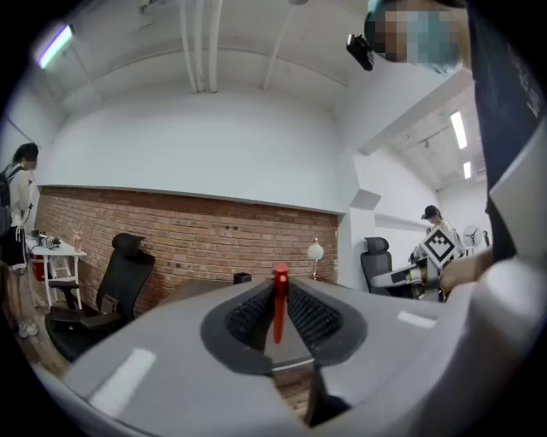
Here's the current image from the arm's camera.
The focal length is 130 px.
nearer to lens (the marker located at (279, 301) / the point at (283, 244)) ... marker located at (279, 301)
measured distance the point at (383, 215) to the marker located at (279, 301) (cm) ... 196.8
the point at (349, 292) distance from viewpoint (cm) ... 7.1
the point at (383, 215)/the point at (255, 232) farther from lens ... point at (383, 215)
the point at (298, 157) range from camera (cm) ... 120.8
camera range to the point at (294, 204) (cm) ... 108.8
